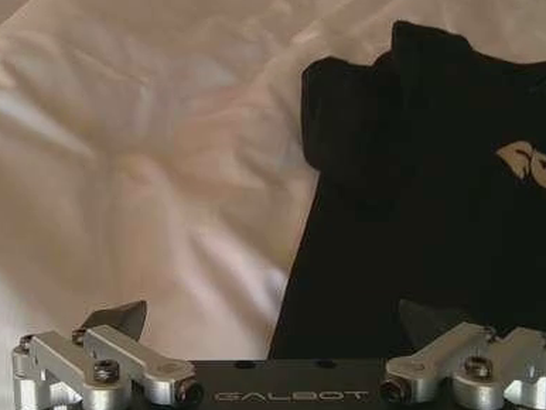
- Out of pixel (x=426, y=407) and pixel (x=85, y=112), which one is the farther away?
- pixel (x=85, y=112)
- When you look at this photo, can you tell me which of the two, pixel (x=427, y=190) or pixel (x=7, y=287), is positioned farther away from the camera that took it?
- pixel (x=427, y=190)
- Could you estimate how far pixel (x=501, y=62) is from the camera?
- 60.6 cm
